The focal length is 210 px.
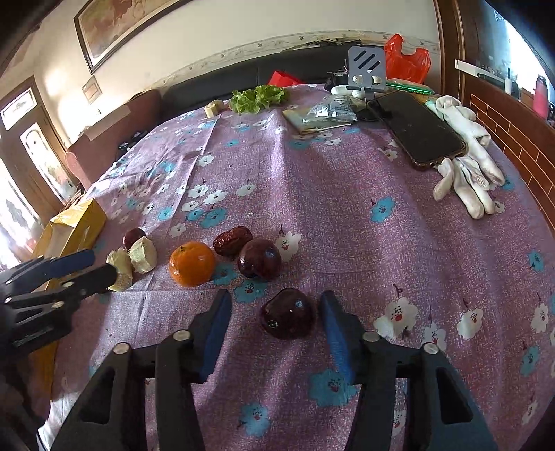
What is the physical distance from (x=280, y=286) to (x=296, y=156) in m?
0.143

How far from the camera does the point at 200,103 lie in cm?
123.1

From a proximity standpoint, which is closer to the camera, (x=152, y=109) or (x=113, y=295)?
(x=113, y=295)

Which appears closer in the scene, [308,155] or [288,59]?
[308,155]

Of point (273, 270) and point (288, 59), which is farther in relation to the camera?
point (288, 59)

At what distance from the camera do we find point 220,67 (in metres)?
1.193

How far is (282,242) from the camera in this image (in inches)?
6.28

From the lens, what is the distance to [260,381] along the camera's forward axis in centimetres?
10.2

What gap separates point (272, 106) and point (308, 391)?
442mm

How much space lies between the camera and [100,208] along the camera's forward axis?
0.250 metres

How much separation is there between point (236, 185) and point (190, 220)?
6.2 centimetres

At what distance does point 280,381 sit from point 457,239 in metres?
0.161

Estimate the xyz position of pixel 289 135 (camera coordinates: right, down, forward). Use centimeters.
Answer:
(1.9, -13.6, 25.3)

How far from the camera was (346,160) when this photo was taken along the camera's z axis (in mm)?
207

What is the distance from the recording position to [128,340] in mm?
134

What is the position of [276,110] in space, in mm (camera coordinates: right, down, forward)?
(4, -233, 334)

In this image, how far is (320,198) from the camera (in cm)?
17.6

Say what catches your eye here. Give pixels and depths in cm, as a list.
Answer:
- dark plum (287, 314): 10.8 cm
